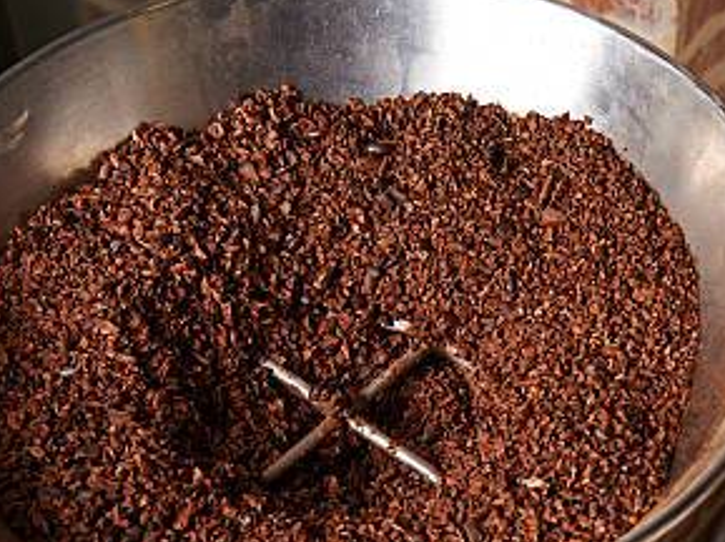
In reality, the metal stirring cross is 0.104 m wide.
